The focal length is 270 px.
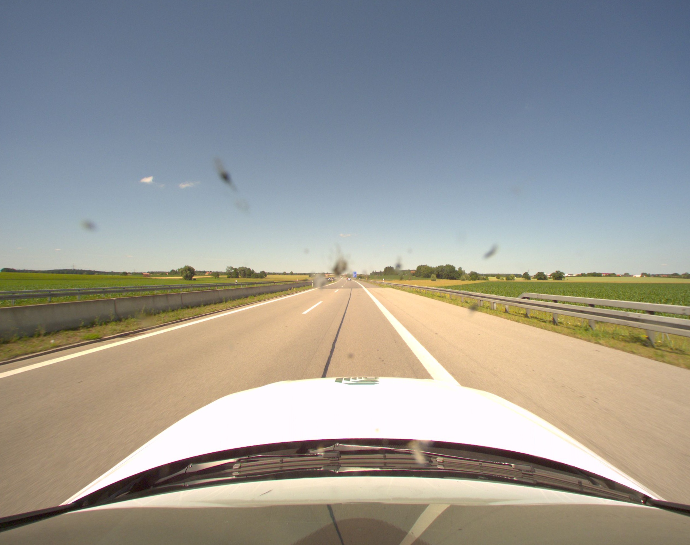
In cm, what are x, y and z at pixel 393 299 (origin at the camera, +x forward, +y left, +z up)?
(1819, -334, -186)

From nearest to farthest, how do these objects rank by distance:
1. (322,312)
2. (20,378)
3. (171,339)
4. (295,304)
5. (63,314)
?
(20,378), (171,339), (63,314), (322,312), (295,304)

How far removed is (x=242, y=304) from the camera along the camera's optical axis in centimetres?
1689

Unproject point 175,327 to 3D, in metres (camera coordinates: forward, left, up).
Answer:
(9.26, 5.71, -1.83)

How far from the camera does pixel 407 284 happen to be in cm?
2920

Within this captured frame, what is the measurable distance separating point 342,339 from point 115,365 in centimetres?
445

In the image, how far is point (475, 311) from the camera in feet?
37.6

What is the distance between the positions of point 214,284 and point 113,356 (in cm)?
3845

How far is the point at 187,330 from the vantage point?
868cm

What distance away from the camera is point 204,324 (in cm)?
969

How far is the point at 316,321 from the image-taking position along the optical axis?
31.7 feet

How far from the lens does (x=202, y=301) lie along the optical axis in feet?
48.3

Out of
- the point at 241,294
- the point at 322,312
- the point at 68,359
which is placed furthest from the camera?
the point at 241,294

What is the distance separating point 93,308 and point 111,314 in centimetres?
64

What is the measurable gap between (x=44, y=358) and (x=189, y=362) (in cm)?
336

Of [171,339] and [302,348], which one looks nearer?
[302,348]

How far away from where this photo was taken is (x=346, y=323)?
30.1ft

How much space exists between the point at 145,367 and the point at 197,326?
15.2 ft

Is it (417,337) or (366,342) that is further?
(417,337)

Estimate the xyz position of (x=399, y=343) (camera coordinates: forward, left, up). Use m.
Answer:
(6.16, -1.28, -1.63)

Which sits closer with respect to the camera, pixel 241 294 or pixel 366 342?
pixel 366 342

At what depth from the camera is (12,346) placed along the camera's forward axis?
20.3ft

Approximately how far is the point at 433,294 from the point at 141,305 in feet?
64.6
